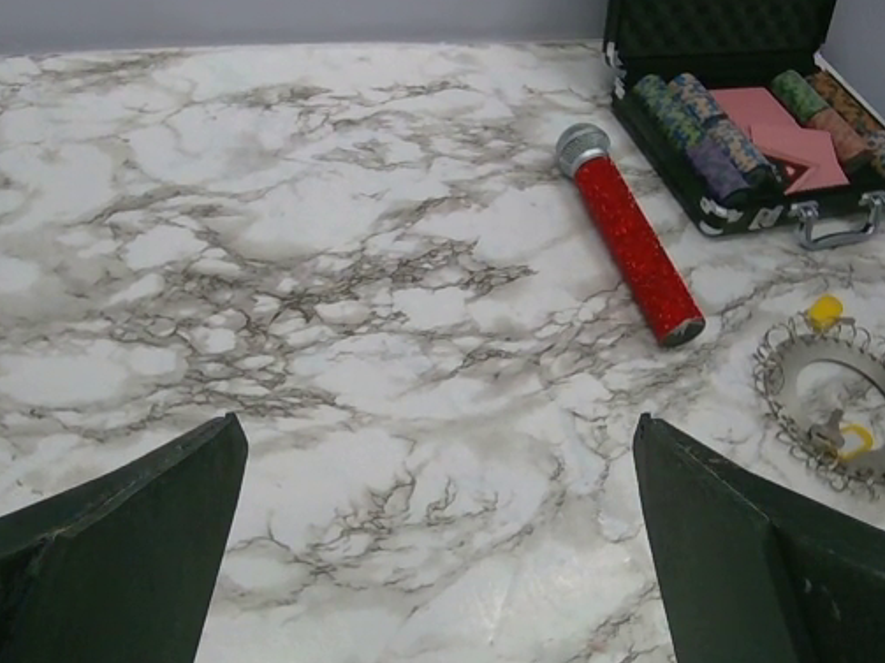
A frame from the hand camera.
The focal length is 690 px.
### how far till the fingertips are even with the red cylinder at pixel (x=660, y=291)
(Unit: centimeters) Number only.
30.4

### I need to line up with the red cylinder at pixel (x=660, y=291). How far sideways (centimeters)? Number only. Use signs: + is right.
16.0

